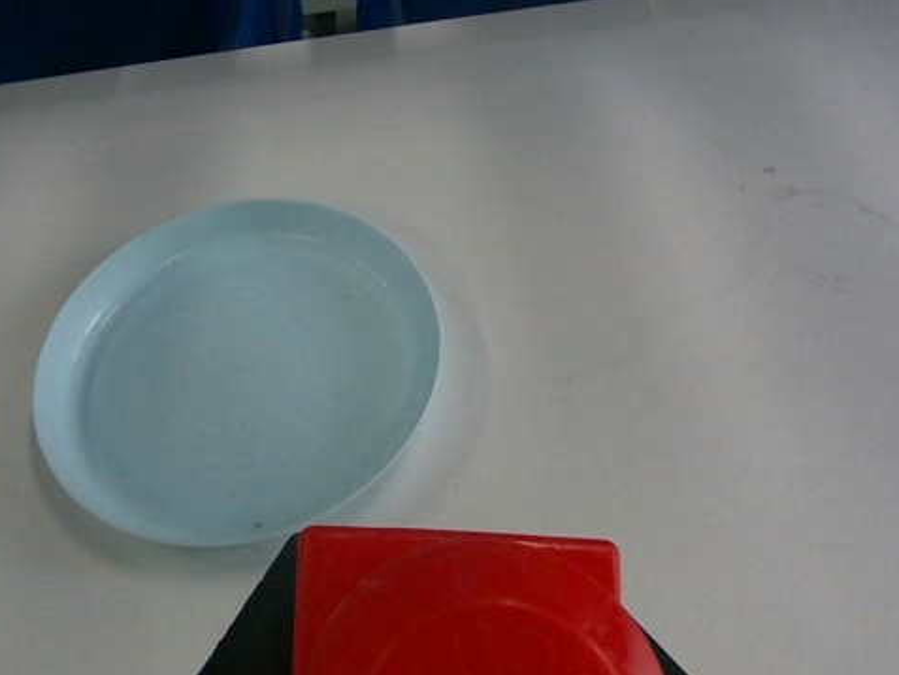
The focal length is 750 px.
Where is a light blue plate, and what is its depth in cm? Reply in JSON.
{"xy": [234, 376], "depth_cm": 34.7}
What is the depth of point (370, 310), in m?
0.36
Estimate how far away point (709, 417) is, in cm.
31.4
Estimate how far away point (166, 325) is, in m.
0.37
